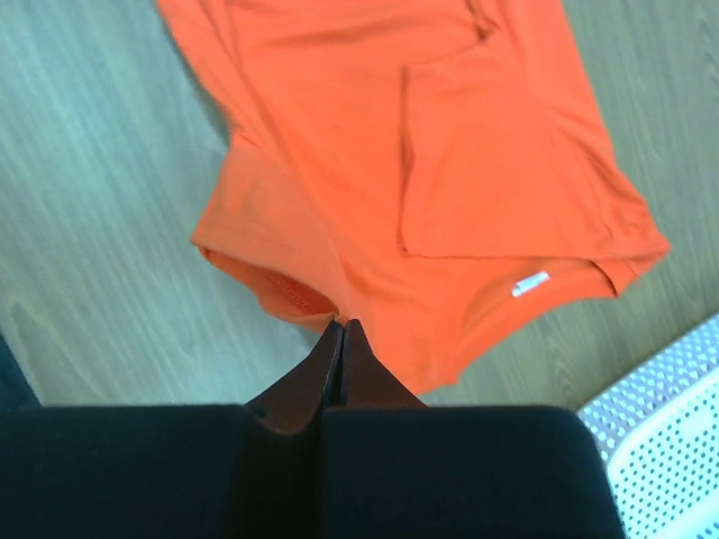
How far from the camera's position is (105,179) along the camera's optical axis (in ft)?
1.02

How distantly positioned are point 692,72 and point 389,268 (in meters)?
0.34

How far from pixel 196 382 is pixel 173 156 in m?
0.17

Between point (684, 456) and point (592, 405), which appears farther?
point (684, 456)

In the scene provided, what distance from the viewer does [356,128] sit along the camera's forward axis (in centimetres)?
34.2

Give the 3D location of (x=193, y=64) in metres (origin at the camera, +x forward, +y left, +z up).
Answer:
(0.309, 0.118, 0.147)

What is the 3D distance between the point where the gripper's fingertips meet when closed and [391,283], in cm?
21.4

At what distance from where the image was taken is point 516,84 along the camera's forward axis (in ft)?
1.20

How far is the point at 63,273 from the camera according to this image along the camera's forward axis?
1.031 feet

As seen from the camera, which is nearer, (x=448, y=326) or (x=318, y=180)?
(x=318, y=180)

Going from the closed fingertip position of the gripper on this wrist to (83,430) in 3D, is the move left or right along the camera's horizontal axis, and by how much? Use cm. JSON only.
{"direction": "left", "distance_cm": 1.6}

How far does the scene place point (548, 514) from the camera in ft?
0.10

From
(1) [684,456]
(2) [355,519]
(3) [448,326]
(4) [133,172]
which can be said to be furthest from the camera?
(1) [684,456]

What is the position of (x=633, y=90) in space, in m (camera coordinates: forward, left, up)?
(0.396, -0.245, 0.165)

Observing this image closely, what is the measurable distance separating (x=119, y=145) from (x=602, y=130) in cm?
39.3

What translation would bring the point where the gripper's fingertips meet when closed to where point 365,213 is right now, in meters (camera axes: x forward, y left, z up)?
(0.201, -0.008, 0.066)

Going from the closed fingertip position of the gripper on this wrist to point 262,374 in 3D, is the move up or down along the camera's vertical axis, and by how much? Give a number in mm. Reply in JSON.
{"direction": "down", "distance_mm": 62}

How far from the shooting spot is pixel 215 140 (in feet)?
1.07

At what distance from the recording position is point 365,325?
35.7cm

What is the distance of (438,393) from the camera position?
390 mm

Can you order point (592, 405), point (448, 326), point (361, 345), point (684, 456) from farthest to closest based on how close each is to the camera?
point (684, 456), point (592, 405), point (448, 326), point (361, 345)

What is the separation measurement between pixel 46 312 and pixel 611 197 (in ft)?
1.52

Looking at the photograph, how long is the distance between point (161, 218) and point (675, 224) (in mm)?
463

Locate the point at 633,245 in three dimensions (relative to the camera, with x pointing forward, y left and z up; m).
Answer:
(0.393, -0.242, 0.025)

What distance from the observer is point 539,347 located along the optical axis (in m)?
0.41

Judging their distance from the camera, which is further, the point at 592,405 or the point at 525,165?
the point at 592,405
